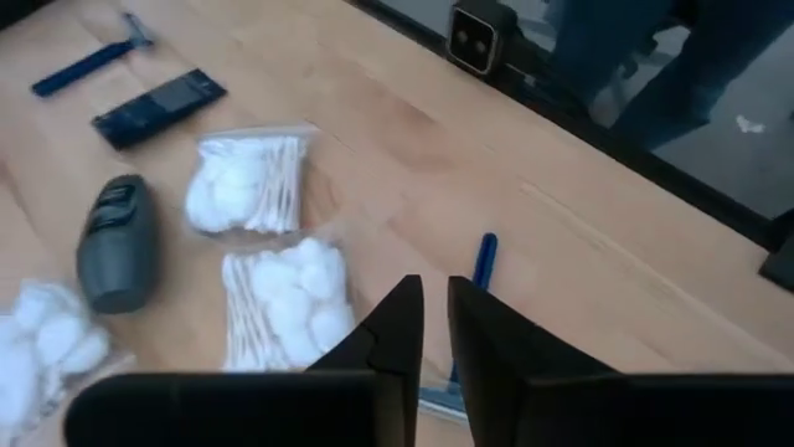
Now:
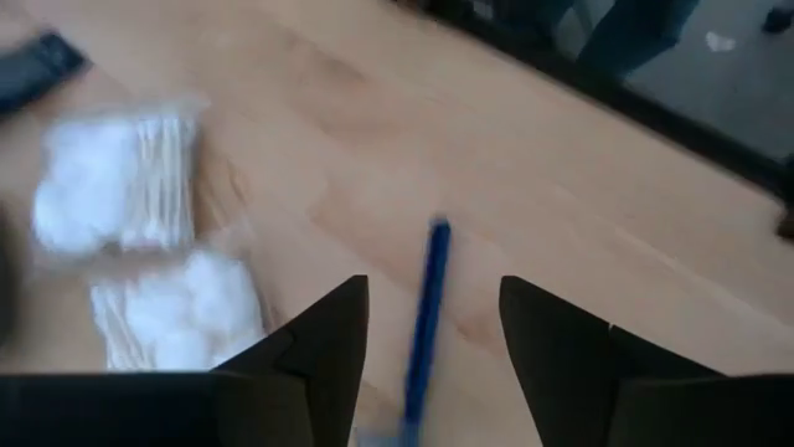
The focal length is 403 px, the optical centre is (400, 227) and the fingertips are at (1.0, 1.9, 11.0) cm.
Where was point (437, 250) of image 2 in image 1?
[487, 254]
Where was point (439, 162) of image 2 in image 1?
[489, 192]
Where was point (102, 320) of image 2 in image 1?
[229, 281]
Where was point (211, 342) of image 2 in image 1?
[312, 304]
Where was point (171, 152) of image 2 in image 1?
[289, 163]
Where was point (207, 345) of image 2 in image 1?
[309, 307]
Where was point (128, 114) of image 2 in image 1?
[260, 133]
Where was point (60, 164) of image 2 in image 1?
[208, 166]
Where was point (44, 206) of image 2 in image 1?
[194, 195]
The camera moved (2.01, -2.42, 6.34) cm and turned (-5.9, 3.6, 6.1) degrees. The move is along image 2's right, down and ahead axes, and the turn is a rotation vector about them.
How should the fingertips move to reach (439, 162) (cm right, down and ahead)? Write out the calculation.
Match in image 1: (489, 192)
Lens distortion: small
With the camera's turn undone = (489, 192) rotated by (5.9, -3.6, -6.1) degrees = (458, 142)
Parallax in y = 142 - 162 = -20 px
Pixels from centre = 142 - 227 = -85 px
Depth = (focal length * move down - pixels from centre * move ahead) / parallax = (403 * (-2.42) - (-85) * 6.34) / (-20) = (-975.26 - (-538.9)) / (-20) = -436.36 / (-20) = 21.8 cm
Right of the camera = (x - centre x) * depth / focal length = (439 - 400) * 21.8 / 403 = 2.1 cm
Down from the camera = (y - centre y) * depth / focal length = (162 - 227) * 21.8 / 403 = -3.5 cm
Offset = (right, down, depth) - fingertips = (2.1, -3.5, 21.8) - (1.0, 1.9, 11.0) = (1.1, -5.4, 10.8) cm
Would the fingertips close on that exact spot? no
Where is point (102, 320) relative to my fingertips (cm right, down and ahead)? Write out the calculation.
Match in image 1: (229, 281)
Lens distortion: small
With the camera's turn undone = (229, 281) rotated by (5.9, -3.6, -6.1) degrees = (205, 260)
Parallax in x = 205 - 102 = 103 px
Pixels from centre = 205 - 400 = -195 px
Depth = (focal length * move right - pixels from centre * move ahead) / parallax = (403 * 2.01 - (-195) * 6.34) / 103 = (810.03 - (-1236.3)) / 103 = 2046.33 / 103 = 19.9 cm
Right of the camera ≈ -14.9 cm
Down from the camera ≈ 4.7 cm
Offset = (right, down, depth) - fingertips = (-14.9, 4.7, 19.9) - (1.0, 1.9, 11.0) = (-15.9, 2.8, 8.9) cm
Would the fingertips close on that exact spot? no
